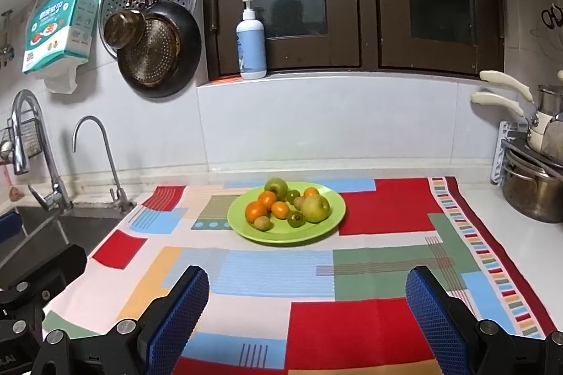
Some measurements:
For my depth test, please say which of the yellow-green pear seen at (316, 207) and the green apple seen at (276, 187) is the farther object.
green apple
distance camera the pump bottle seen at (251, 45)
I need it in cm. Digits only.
53.3
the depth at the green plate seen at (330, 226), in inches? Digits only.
18.3
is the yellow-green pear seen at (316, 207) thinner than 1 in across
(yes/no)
No.
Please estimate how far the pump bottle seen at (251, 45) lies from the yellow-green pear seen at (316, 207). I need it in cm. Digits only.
36.4
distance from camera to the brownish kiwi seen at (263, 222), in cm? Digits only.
47.8
